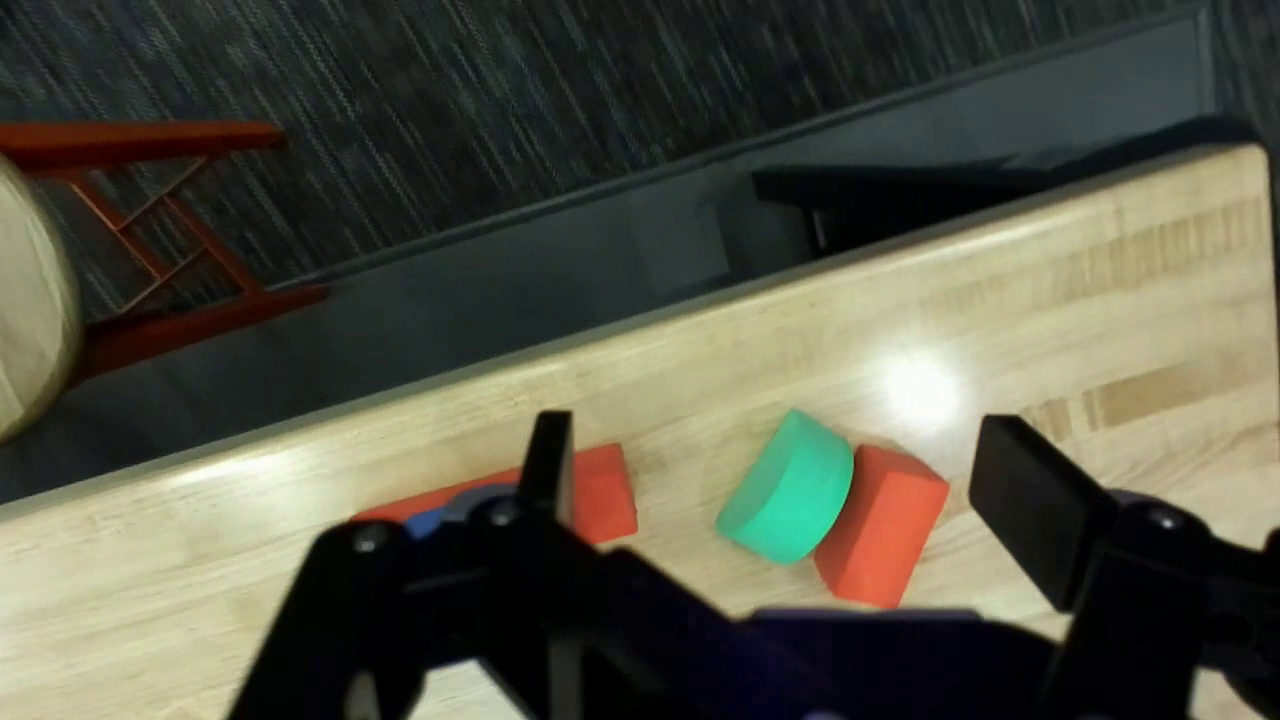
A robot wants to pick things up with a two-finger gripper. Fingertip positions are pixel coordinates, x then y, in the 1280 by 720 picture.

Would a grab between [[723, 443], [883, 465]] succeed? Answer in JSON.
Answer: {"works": false, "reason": "blocked"}

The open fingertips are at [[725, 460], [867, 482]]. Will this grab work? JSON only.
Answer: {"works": false, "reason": "blocked"}

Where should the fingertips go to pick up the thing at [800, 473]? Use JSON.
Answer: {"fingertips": [[744, 551], [835, 420]]}

